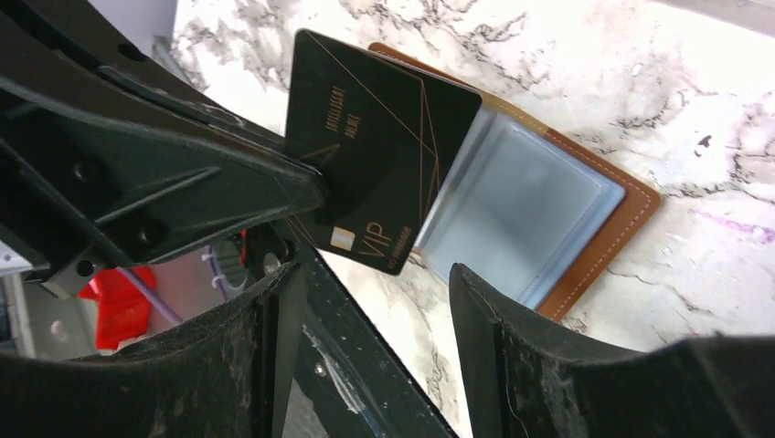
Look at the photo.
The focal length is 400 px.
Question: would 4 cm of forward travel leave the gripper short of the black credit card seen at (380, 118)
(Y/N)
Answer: N

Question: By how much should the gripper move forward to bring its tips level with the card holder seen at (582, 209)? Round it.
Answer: 3 cm

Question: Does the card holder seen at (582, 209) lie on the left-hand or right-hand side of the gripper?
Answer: Right

